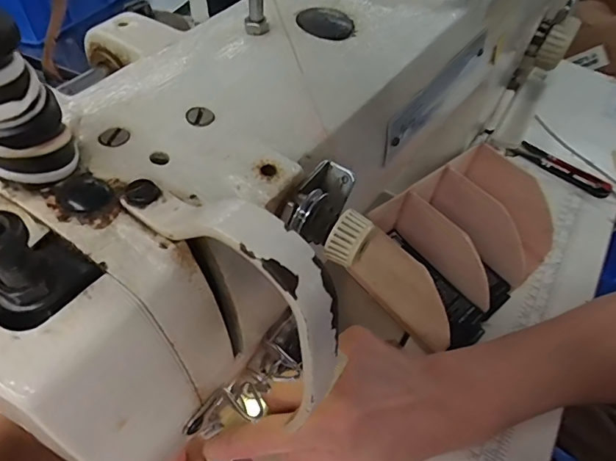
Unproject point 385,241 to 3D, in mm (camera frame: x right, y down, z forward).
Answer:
(53, 8, 308)

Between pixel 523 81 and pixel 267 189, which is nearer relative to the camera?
pixel 267 189

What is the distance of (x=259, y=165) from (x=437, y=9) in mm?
119

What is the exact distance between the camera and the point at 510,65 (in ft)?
1.388

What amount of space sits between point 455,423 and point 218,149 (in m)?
0.220

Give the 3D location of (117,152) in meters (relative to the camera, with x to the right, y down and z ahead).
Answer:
(-0.049, -0.020, 0.114)

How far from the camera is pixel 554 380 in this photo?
0.278 metres

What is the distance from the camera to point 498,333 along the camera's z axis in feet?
1.143

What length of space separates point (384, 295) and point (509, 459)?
0.436ft

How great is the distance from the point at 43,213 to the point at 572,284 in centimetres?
41.3

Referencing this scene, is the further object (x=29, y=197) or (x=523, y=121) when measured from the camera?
(x=523, y=121)

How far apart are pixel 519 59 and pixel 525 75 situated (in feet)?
0.168

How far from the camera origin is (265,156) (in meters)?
0.120

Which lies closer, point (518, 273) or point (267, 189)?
point (267, 189)

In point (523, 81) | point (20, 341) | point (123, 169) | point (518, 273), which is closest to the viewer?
point (20, 341)

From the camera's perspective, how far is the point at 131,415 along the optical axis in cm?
10.8

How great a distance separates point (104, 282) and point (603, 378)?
0.301 m

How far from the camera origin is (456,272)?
0.338 metres

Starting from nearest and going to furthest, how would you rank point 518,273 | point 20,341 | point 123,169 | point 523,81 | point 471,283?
1. point 20,341
2. point 123,169
3. point 471,283
4. point 518,273
5. point 523,81

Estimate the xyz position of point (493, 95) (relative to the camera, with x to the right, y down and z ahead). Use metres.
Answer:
(0.204, -0.149, 0.493)

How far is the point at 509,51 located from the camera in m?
0.398

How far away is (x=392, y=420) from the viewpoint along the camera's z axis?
24.6 centimetres

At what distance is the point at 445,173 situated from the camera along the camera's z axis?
0.360m
